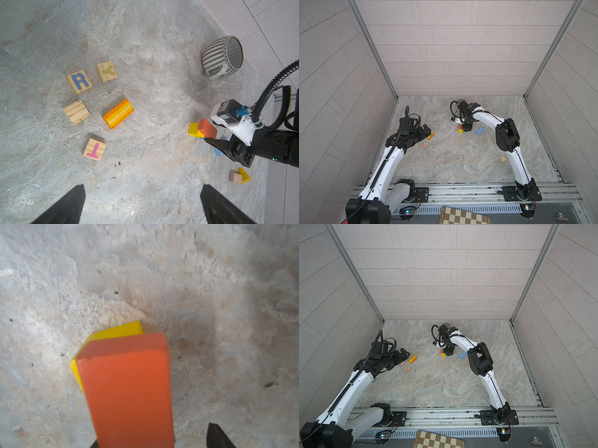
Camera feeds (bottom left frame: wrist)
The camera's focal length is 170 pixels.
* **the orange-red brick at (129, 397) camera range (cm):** 5.8
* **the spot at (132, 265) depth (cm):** 8.8
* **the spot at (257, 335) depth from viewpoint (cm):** 10.4
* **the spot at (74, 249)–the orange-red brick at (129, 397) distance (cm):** 7.1
